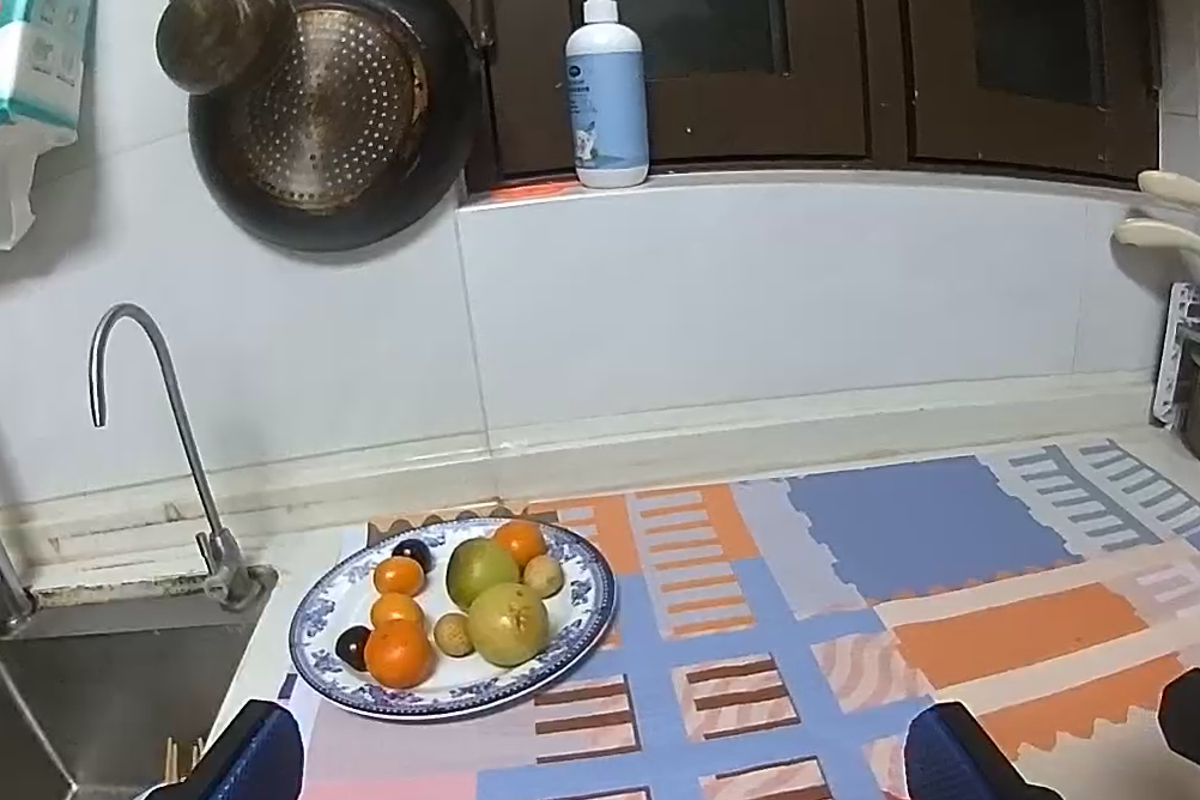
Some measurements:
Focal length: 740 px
Does the small orange seen at column 395, row 649 have to shift right or left so it's in the horizontal middle of the photo?
right
Quick one: the pale round fruit seen at column 508, row 623 wider than 100 mm? (Y/N)
N
